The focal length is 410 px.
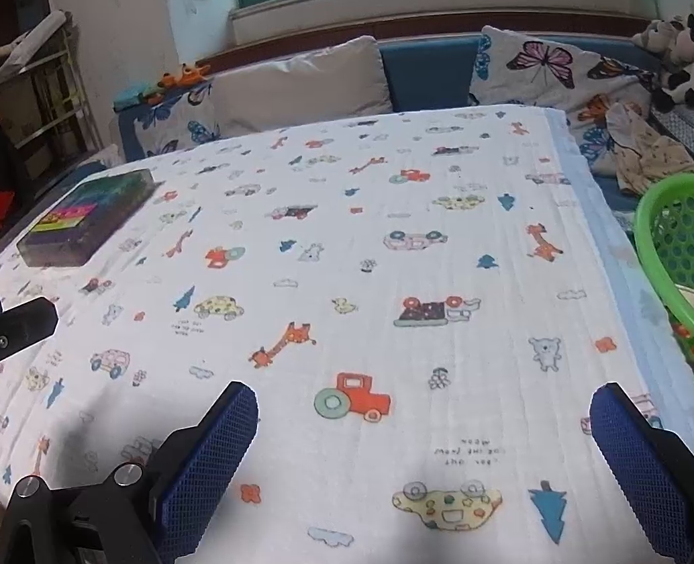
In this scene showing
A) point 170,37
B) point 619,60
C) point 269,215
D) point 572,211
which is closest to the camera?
point 572,211

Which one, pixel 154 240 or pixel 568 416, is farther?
pixel 154 240

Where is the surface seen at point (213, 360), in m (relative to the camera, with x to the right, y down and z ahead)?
(-0.098, 0.056, 0.286)

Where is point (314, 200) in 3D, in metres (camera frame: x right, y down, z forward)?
(-0.037, -0.088, 0.448)

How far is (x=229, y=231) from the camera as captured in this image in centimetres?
43.6

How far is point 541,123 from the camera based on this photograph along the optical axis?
1.709ft

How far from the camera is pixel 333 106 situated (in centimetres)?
121.8

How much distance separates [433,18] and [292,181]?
1287 mm

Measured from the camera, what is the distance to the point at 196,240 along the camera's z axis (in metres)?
0.44

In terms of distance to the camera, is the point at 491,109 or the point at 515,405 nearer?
the point at 515,405

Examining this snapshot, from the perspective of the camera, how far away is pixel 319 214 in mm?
421

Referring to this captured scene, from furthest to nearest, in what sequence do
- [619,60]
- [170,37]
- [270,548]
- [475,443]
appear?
[170,37], [619,60], [475,443], [270,548]

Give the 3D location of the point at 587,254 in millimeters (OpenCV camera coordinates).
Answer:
(185, -21, 282)

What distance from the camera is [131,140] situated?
5.057ft

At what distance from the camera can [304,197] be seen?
0.46m

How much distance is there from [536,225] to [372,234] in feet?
0.48

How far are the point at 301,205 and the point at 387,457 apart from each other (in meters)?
0.31

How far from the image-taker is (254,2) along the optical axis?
1869 millimetres

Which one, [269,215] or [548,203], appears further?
[269,215]

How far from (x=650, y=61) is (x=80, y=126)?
256.5 centimetres

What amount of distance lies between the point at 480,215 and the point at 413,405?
20.6 centimetres

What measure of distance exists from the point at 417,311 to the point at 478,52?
3.874 feet

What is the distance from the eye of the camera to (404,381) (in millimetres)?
237
